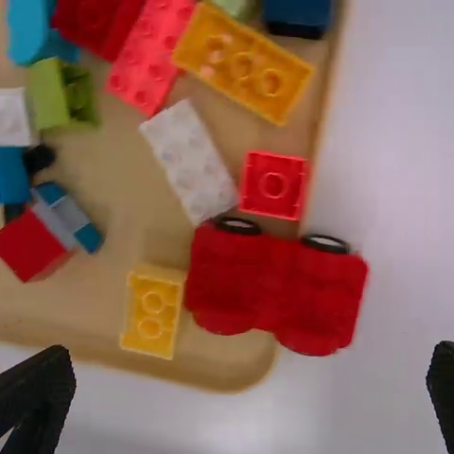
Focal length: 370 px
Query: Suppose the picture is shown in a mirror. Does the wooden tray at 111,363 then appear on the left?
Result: No
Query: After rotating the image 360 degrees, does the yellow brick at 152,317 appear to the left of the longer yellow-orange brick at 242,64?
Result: Yes
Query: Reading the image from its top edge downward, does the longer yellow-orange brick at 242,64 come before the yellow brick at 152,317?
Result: Yes
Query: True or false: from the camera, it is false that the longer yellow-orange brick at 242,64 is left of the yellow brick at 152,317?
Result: True
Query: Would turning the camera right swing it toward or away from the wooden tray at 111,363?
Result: Away from
